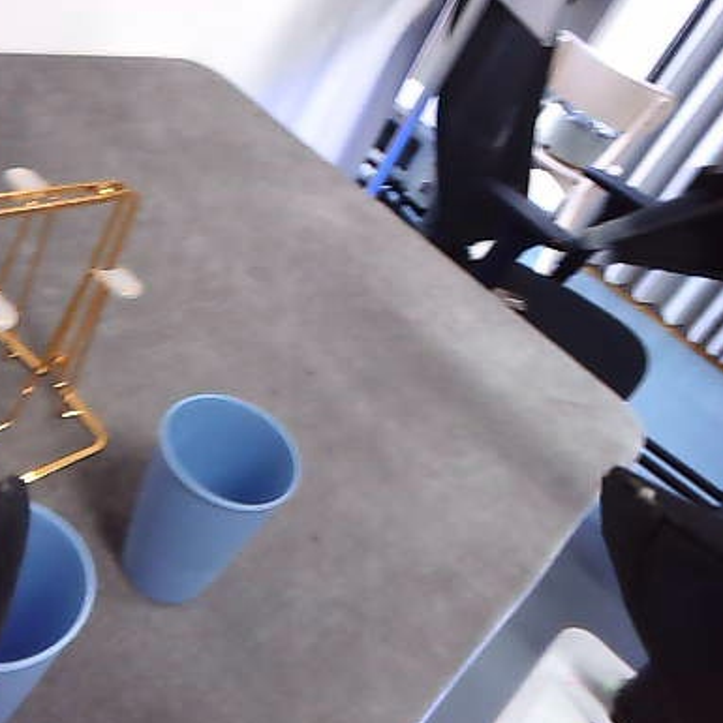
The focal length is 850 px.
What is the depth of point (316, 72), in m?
1.42
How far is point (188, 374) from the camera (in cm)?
67.3
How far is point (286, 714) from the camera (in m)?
0.48
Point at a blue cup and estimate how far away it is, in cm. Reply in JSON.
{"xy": [220, 472], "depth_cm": 51.0}
